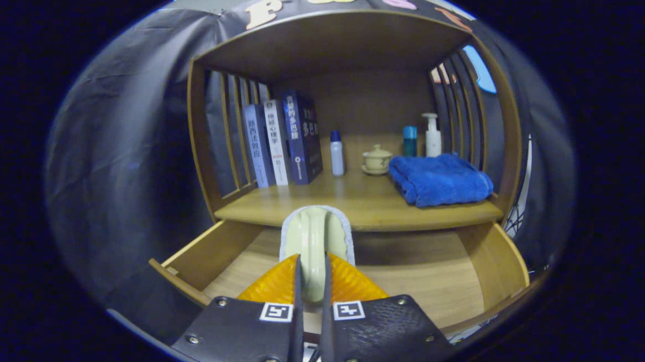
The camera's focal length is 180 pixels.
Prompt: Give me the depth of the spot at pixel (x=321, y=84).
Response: 50cm.

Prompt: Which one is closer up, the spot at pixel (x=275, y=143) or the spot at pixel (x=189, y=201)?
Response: The spot at pixel (x=275, y=143).

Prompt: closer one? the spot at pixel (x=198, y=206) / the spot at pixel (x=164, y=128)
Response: The spot at pixel (x=164, y=128).

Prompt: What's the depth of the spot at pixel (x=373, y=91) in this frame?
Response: 48cm.

